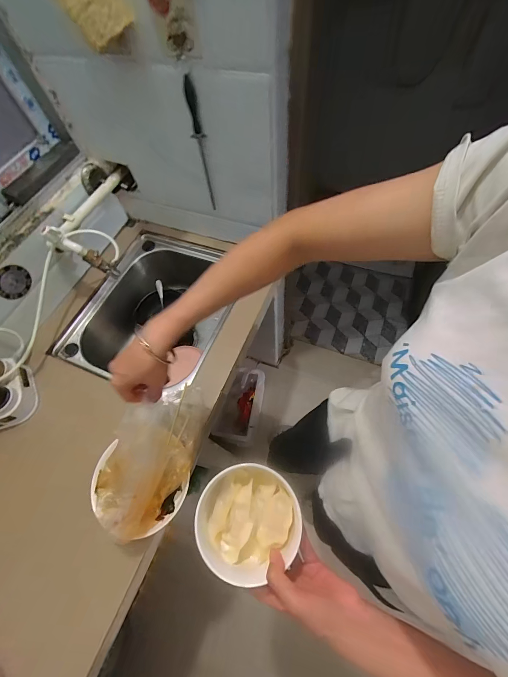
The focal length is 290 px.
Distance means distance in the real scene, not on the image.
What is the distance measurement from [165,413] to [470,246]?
51.8 centimetres

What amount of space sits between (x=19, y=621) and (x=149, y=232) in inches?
35.72

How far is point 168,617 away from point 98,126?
5.115 ft

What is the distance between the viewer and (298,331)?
1558mm

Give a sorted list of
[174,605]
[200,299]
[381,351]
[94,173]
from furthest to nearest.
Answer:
[381,351]
[174,605]
[94,173]
[200,299]

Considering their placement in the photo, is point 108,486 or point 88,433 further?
point 88,433

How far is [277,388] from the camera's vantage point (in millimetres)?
1477

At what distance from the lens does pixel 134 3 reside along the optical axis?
0.426 m

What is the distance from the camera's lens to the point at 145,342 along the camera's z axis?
1.179 ft

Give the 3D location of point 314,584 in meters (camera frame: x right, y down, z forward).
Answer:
(0.073, 0.296, 0.351)

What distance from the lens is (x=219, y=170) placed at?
634 millimetres

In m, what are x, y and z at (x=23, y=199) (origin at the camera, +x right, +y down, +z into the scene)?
(-0.495, -0.300, 0.628)

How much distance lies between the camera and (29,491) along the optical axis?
2.297 ft

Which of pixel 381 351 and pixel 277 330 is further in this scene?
pixel 381 351

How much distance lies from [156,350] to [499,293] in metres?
0.328

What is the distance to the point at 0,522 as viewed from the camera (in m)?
0.643

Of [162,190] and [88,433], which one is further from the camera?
[88,433]

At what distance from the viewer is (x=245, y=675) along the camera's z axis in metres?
1.028

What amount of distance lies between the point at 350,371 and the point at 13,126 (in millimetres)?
1489

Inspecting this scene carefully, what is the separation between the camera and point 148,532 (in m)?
0.482

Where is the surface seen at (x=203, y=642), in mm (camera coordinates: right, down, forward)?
(-185, 1116, 1072)

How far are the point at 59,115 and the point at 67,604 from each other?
40.40 inches

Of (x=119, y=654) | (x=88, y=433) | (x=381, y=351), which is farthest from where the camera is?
(x=381, y=351)
